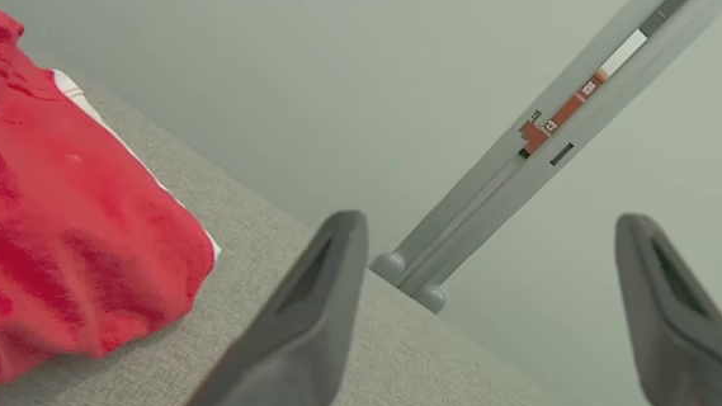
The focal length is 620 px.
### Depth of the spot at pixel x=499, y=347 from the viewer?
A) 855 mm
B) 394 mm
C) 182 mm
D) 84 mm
A

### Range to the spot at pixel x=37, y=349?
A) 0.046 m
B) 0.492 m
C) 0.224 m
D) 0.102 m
C

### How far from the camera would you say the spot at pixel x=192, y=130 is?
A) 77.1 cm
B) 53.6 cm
A

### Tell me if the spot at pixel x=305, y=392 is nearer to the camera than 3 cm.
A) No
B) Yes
A

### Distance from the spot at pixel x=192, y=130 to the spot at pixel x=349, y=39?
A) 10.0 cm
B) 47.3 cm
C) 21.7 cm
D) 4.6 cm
C

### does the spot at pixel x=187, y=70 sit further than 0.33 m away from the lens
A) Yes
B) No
A

